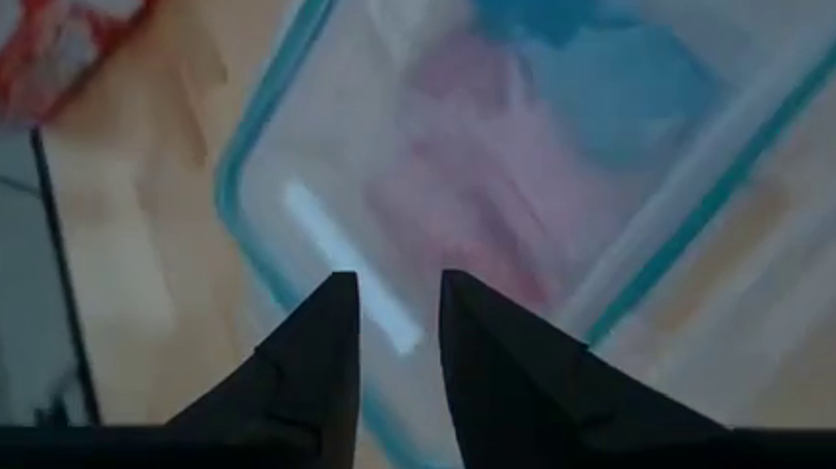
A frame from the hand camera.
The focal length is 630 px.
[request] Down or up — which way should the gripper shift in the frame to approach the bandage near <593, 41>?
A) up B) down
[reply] A)
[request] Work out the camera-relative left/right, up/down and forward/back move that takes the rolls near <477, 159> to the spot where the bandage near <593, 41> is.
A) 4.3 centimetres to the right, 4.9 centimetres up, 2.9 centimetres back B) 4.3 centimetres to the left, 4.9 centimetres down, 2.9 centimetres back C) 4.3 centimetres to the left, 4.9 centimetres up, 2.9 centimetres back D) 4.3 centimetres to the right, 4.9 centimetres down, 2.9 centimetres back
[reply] A)
